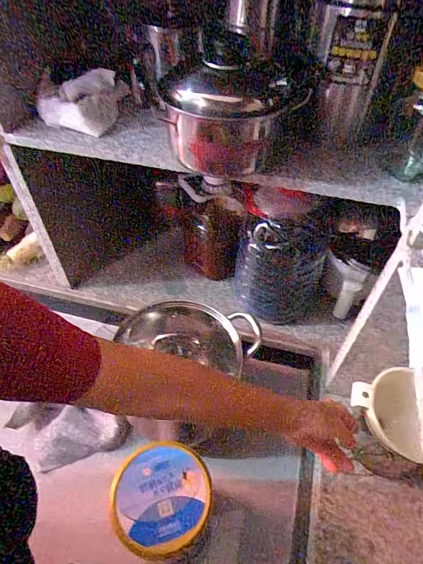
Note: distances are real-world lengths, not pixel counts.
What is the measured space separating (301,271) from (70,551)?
59.1 cm

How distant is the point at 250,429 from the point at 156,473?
0.251m

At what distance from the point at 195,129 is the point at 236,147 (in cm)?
5.5

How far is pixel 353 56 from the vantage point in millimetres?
439

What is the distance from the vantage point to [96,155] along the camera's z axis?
1.750 ft

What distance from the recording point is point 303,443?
0.642 m

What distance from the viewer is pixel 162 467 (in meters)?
0.482

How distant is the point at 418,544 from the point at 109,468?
494 millimetres

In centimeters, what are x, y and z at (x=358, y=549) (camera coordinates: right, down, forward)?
(20.8, 37.8, 51.7)

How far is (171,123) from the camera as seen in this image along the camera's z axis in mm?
442

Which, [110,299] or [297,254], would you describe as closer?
[297,254]

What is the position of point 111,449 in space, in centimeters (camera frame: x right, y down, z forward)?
(-18.2, 30.4, 66.4)

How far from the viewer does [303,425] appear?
65.4cm

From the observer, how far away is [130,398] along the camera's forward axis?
0.710m

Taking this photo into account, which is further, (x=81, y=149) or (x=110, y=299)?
(x=110, y=299)

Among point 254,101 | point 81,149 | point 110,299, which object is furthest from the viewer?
point 110,299

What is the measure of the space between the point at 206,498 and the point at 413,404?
32.4 centimetres

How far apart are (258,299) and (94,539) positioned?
1.622 ft

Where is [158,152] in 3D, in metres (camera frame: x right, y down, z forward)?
(-0.075, -0.185, 0.519)

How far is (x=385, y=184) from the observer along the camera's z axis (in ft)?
1.550

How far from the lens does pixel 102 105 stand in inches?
22.49

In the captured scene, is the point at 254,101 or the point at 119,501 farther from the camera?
the point at 119,501

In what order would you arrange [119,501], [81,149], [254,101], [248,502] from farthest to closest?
1. [248,502]
2. [81,149]
3. [119,501]
4. [254,101]
